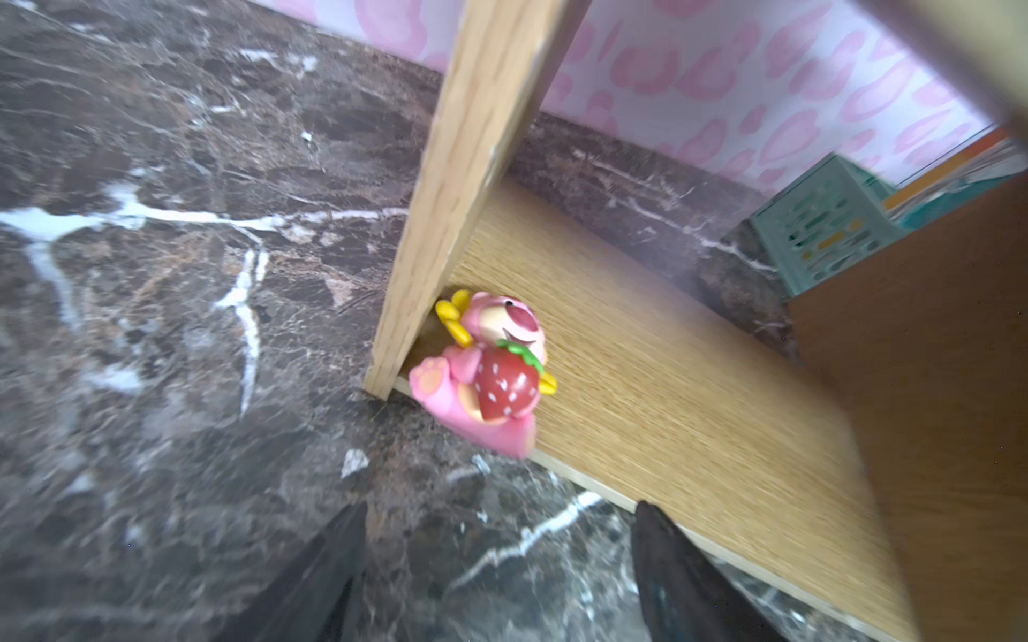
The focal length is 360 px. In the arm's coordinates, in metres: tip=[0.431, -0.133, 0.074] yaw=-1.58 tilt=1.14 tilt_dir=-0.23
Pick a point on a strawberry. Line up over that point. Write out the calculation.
Strawberry: pixel (483, 372)
Going straight down, the gripper lands at: (435, 545)
Error right in the picture ≈ -0.008 m (measured parallel to the ground, though from here the point appears right of the landing spot)
Error up in the picture ≈ 0.038 m
Picture right, in the arm's axes = (cos(yaw), sin(yaw)) = (cos(-1.58), sin(-1.58)) = (-0.009, -1.000)
Picture up, in the arm's axes = (-sin(yaw), cos(yaw)) = (1.000, -0.009)
Move = error right × picture right + error up × picture up = -0.008 × (-0.009, -1.000) + 0.038 × (1.000, -0.009) = (0.038, 0.008) m
Goal = tip + move = (0.431, -0.133) + (0.038, 0.008) = (0.469, -0.125) m
Length of the move = √(0.038² + 0.008²) = 0.039 m
Lined up already (within 0.02 m)? 0.039 ≥ 0.02, so no
